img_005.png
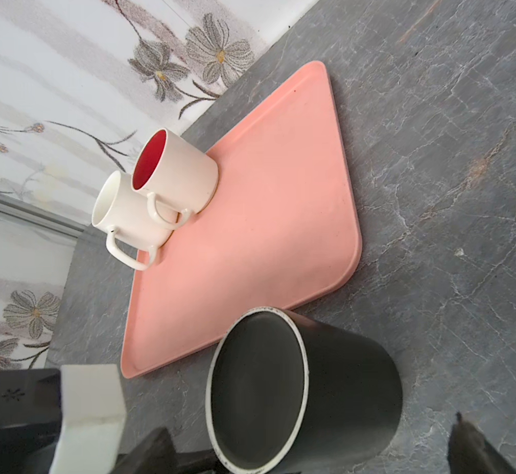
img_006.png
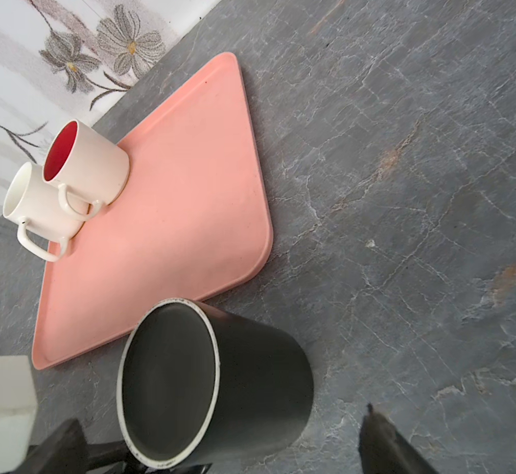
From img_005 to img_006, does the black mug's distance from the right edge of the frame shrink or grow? Grow
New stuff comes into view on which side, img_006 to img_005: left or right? Left
